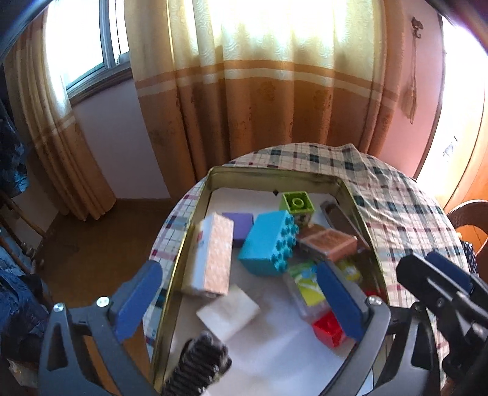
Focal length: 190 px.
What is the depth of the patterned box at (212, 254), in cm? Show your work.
Actual size ≈ 3.5 cm
Edge pixels: (192, 251), (230, 258)
Size in the image = √((230 - 192)² + (258 - 251)²) = 39 px
Depth = focal length × actual size / size in the image = 190 × 3.5 / 39 = 17.1 cm
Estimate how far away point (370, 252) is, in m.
0.155
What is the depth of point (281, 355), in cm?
12.7
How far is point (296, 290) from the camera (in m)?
0.154
